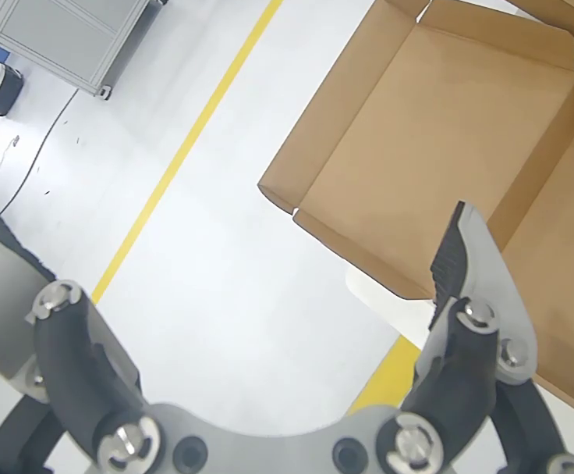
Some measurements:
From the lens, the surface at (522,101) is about 0.414 m away.
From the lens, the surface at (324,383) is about 1.200 m away.
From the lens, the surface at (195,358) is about 1.495 m away.
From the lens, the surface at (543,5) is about 0.365 m away.
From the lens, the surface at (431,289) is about 0.429 m away.
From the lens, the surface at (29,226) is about 2.579 m away.
